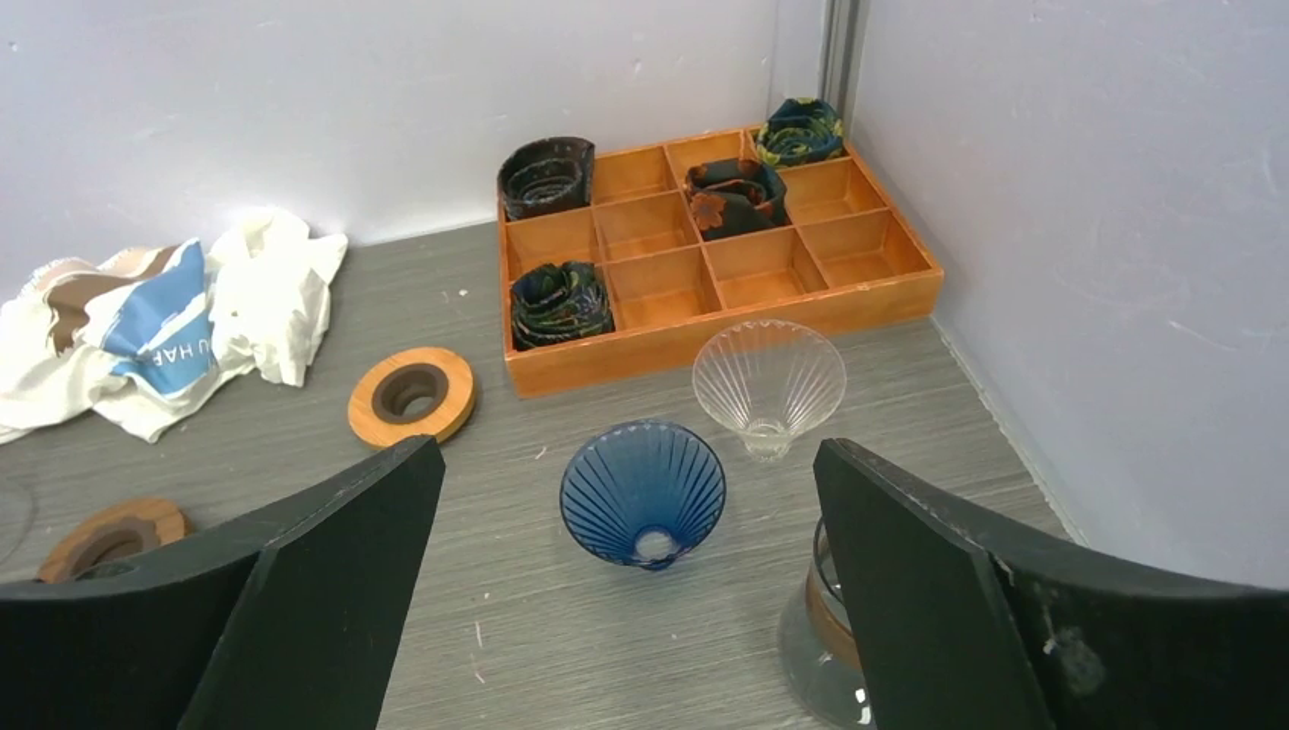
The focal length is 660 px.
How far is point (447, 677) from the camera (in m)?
0.40
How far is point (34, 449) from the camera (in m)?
0.56
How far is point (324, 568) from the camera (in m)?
0.10
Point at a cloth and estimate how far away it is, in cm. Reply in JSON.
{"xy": [136, 330], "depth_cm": 52.4}
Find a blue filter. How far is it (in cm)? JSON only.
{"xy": [642, 490], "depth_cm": 42.4}
